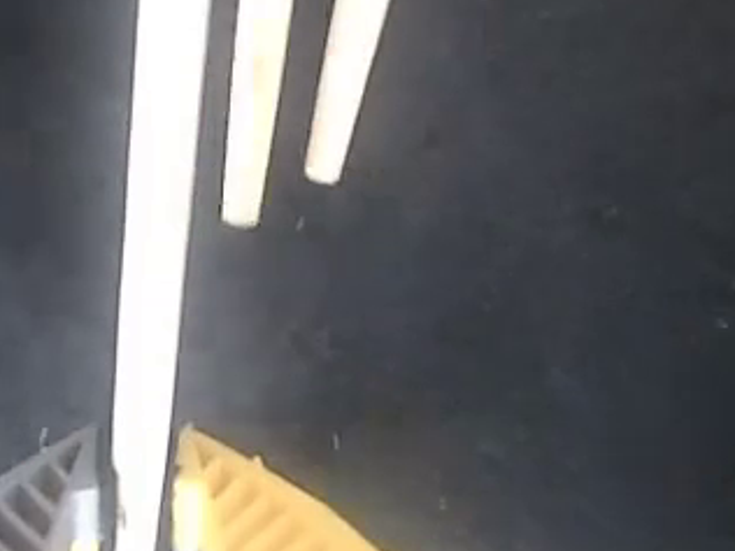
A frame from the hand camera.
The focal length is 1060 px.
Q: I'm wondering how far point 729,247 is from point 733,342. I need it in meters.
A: 0.016 m
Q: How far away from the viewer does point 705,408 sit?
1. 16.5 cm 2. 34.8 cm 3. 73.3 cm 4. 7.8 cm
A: 1
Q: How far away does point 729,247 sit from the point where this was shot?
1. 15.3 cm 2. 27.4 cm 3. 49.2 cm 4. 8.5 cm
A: 1
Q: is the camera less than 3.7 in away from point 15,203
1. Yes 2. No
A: 2
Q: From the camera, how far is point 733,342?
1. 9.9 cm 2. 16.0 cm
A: 2
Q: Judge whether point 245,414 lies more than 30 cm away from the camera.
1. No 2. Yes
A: 1
